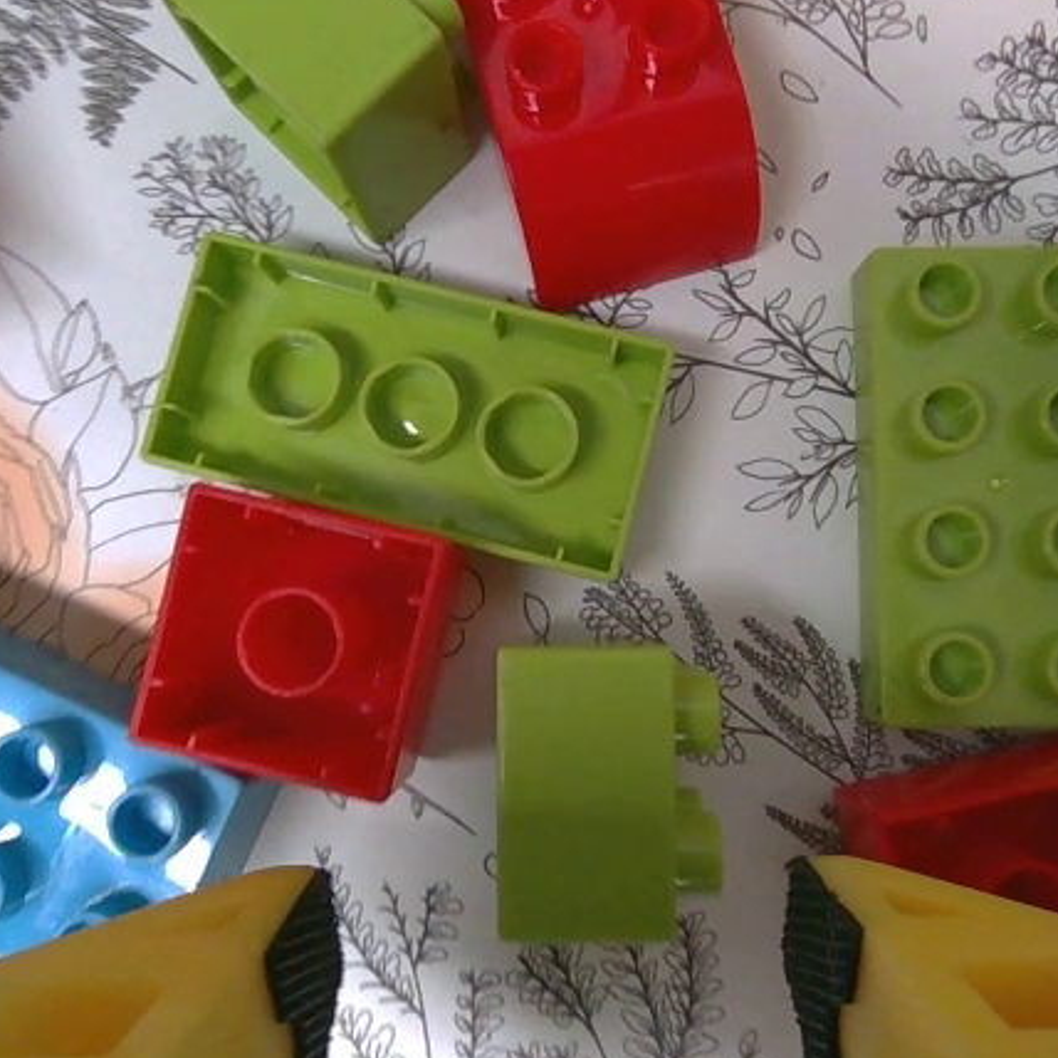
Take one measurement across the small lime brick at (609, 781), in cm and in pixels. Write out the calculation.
Physical size ≈ 3.1 cm
Edges: (609, 646), (609, 943)
Apparent size = 943 − 646 = 297 px
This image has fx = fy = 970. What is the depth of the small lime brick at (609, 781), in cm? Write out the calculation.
Distance = focal length × physical size ÷ apparent size = 970 × 3.1 ÷ 297 = 10.1 cm
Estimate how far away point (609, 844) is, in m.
0.102
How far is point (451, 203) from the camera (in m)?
0.140
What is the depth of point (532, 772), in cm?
10.3
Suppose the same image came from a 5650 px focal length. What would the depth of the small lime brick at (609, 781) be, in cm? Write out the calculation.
Distance = focal length × physical size ÷ apparent size = 5650 × 3.1 ÷ 297 = 59.0 cm
